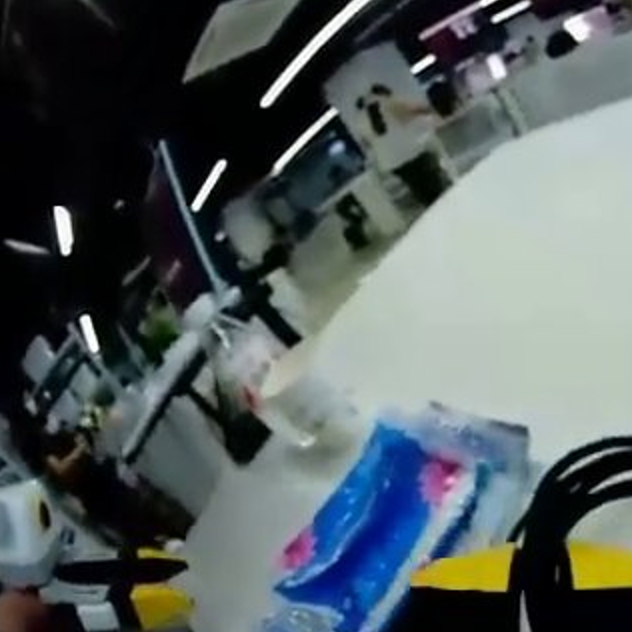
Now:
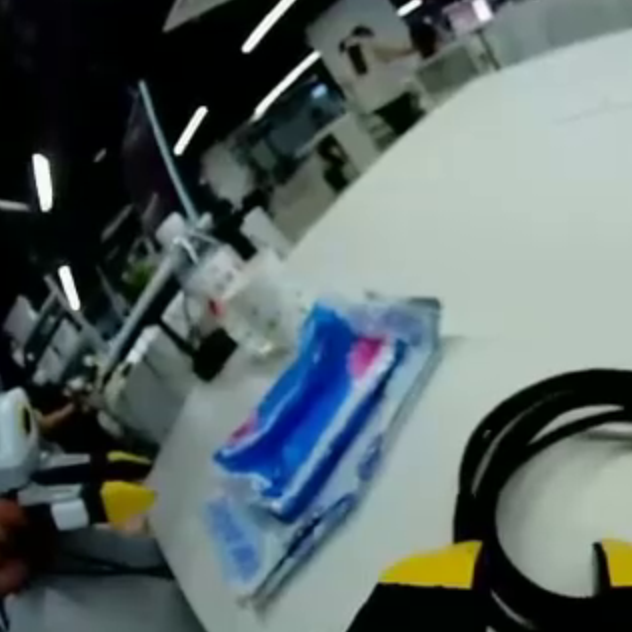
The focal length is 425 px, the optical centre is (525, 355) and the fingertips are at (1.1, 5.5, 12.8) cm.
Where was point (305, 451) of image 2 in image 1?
[382, 584]
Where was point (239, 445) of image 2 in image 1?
[300, 572]
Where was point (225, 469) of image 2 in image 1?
[285, 597]
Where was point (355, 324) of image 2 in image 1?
[426, 445]
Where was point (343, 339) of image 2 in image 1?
[414, 460]
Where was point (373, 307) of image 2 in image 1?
[444, 425]
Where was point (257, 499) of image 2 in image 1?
out of view
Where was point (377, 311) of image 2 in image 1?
[450, 430]
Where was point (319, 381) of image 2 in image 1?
[389, 505]
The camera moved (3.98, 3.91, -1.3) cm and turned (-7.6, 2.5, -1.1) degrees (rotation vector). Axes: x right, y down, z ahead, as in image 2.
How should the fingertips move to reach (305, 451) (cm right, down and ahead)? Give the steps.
Same point in image 1: (382, 584)
Lens distortion: too large to triangulate
Estimated depth ≈ 21.9 cm
Right of the camera ≈ -12.8 cm
Down from the camera ≈ 5.6 cm
Offset = (right, down, depth) - fingertips = (-12.8, 5.6, 21.9) - (1.1, 5.5, 12.8) = (-13.9, 0.1, 9.1) cm
Is that point where the fingertips would close? no
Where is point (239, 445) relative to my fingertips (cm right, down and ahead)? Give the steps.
Same point in image 1: (300, 572)
Lens distortion: too large to triangulate
Estimated depth ≈ 21.1 cm
Right of the camera ≈ -17.4 cm
Down from the camera ≈ 5.5 cm
Offset = (right, down, depth) - fingertips = (-17.4, 5.5, 21.1) - (1.1, 5.5, 12.8) = (-18.5, 0.0, 8.3) cm
Is that point where the fingertips would close? no
